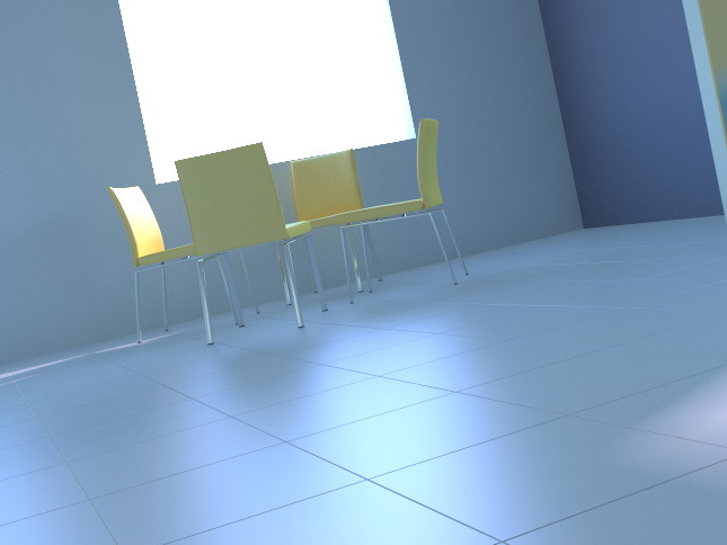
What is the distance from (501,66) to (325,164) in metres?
1.36

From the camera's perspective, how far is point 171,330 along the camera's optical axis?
473cm

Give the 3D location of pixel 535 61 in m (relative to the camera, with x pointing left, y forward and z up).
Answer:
(-1.02, 5.87, 1.26)

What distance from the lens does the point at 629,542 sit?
1029 millimetres

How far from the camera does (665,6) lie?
492 cm

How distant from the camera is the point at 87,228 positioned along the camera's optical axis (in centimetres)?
489

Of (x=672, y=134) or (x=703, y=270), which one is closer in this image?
(x=703, y=270)

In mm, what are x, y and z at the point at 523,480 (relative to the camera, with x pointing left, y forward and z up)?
(-207, 1307, -268)

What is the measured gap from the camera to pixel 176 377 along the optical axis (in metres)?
3.01

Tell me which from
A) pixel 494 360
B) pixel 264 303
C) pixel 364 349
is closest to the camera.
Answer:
pixel 494 360

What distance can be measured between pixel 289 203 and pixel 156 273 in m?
0.79

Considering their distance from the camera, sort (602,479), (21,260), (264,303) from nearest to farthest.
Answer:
(602,479)
(21,260)
(264,303)

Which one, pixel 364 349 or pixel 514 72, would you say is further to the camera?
pixel 514 72

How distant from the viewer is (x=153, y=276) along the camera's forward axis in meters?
5.01

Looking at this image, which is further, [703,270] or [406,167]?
[406,167]

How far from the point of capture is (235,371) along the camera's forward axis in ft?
9.50

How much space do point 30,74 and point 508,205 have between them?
8.86 feet

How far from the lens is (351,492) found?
1414mm

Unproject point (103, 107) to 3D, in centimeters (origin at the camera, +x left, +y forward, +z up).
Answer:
(129, 493, 82)

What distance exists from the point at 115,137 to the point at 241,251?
920 mm

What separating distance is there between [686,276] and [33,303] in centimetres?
315

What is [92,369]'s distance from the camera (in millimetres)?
3709

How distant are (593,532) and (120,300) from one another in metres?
4.14
